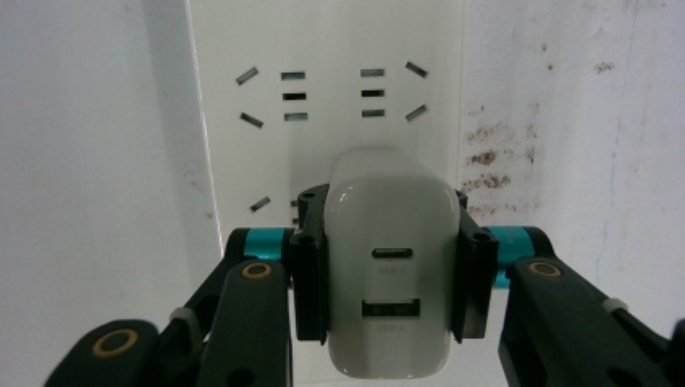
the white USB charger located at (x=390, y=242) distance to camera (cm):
8.0
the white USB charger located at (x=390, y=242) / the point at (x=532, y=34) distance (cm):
11.5
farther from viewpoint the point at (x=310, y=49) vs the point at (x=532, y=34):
point at (x=532, y=34)
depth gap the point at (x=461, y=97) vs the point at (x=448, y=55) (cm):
3.2
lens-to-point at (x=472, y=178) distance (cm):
15.3
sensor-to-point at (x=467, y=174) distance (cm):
15.2
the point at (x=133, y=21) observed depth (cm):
13.0
